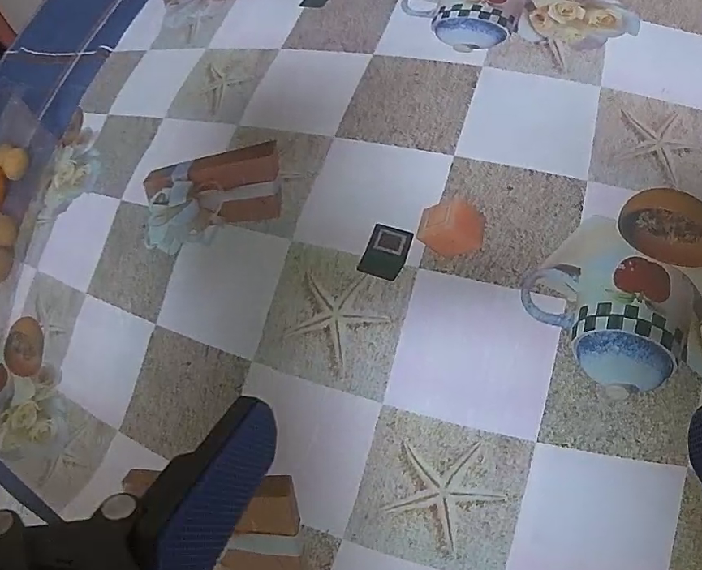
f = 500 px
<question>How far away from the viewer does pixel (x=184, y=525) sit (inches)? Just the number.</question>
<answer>3.1</answer>
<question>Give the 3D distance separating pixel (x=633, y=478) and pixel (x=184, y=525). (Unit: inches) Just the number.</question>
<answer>6.7</answer>
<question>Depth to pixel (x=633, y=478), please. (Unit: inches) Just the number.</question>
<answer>6.6</answer>
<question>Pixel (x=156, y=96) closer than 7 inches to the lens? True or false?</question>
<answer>false</answer>
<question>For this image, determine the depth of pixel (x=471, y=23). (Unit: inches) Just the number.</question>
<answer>10.2</answer>
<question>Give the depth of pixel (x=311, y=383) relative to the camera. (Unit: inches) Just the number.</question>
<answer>8.7</answer>
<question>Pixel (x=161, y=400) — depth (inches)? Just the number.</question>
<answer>9.5</answer>
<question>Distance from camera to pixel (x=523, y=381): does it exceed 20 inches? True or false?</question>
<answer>false</answer>
